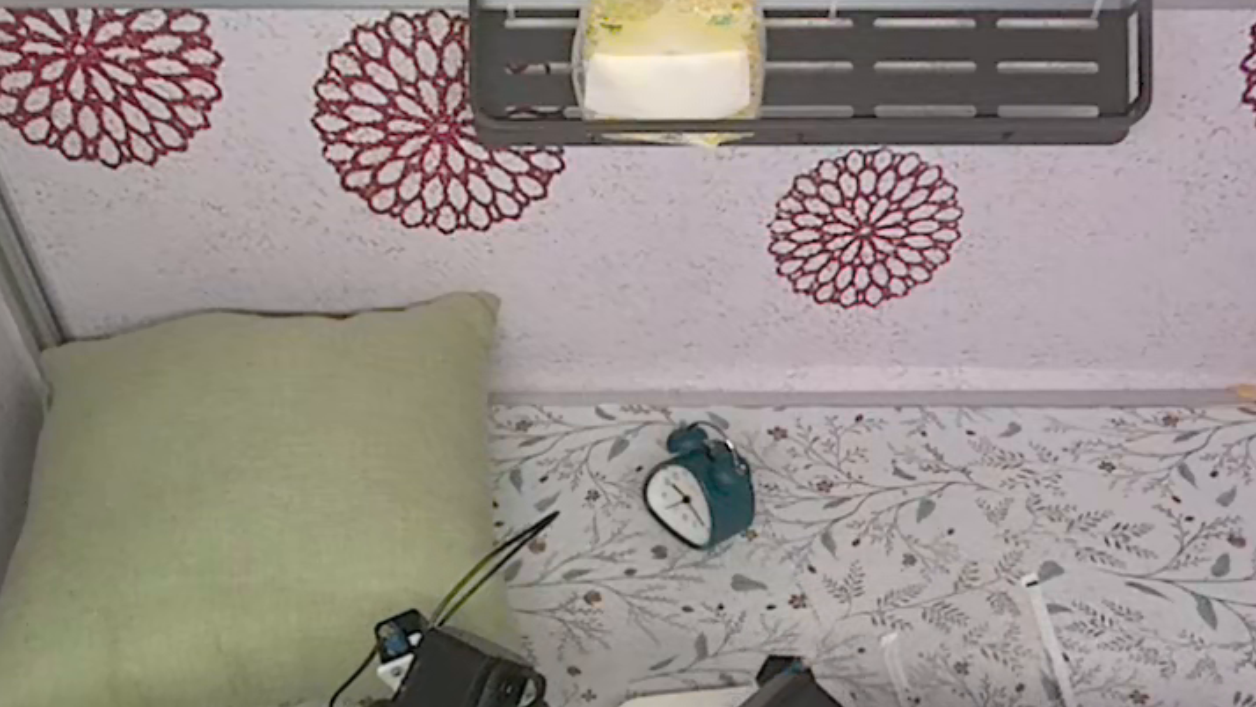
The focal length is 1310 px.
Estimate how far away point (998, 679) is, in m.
1.054
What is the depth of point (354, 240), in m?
1.154
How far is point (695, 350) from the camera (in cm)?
125.5
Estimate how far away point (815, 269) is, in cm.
119.2
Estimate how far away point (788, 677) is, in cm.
72.1
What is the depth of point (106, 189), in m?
1.099
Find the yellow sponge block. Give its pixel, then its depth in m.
(672, 55), 0.922 m
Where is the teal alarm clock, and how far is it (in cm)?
(702, 486), 108.1 cm
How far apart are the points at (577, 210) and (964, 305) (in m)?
0.372
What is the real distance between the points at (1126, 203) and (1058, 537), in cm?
29.6
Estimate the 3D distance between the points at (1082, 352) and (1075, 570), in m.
0.256
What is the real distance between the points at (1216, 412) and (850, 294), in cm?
36.6
